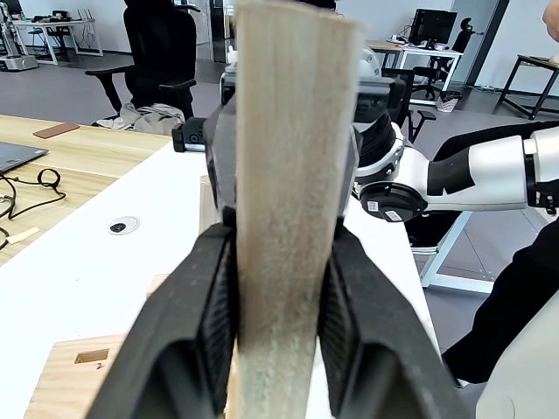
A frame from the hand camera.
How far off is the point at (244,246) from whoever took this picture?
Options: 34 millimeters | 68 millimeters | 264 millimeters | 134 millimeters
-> 68 millimeters
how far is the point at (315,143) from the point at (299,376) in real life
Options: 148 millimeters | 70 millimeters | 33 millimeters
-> 70 millimeters
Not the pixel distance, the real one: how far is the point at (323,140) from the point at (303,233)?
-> 23 millimeters
